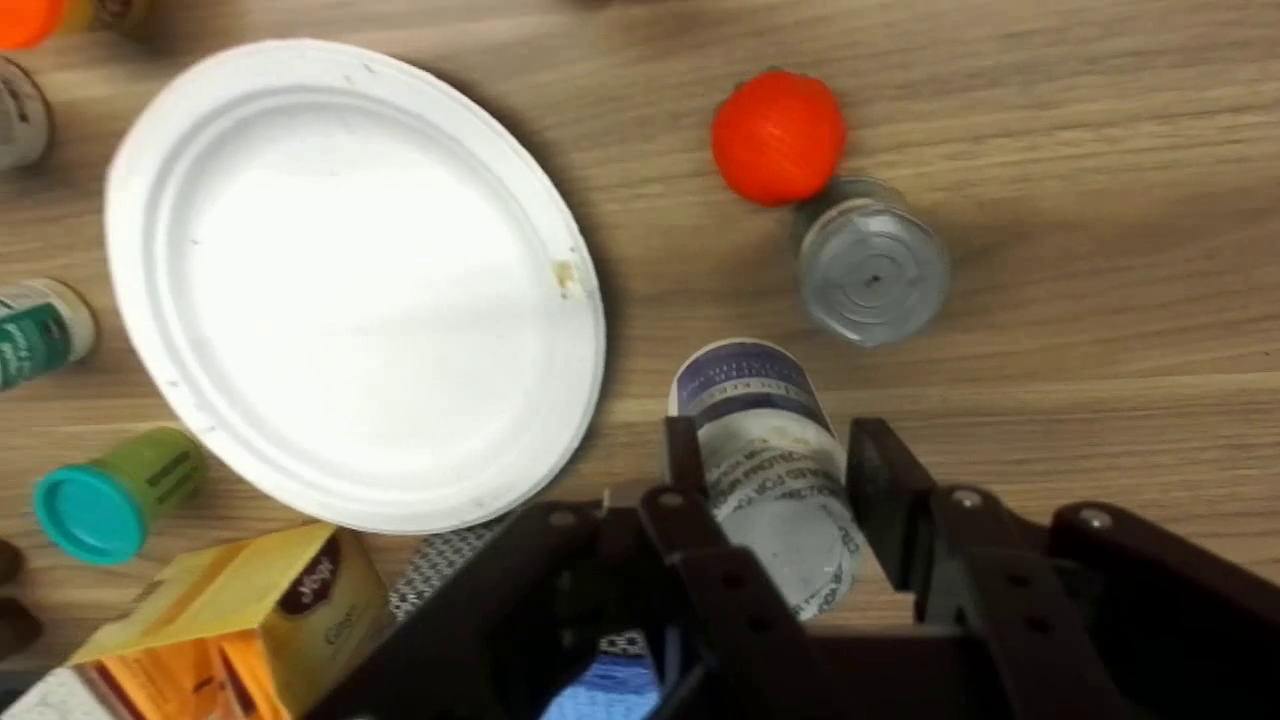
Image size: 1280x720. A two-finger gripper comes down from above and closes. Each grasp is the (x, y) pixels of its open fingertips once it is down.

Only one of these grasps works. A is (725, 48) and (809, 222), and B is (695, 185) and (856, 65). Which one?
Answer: B

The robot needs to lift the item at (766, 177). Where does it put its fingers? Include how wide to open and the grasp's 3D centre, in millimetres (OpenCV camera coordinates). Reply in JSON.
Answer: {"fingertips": [[682, 179], [879, 91]], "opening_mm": 74, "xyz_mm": [48, -81, 262]}

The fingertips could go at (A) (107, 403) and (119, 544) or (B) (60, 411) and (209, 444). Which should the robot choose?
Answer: A

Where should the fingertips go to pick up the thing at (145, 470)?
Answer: [[79, 427], [189, 539]]

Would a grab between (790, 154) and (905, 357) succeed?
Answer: Yes

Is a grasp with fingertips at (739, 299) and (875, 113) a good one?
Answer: No

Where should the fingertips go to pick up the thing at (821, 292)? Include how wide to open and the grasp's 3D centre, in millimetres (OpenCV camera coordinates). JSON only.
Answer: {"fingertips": [[774, 296], [955, 207]], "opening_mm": 67, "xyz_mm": [76, -39, 256]}

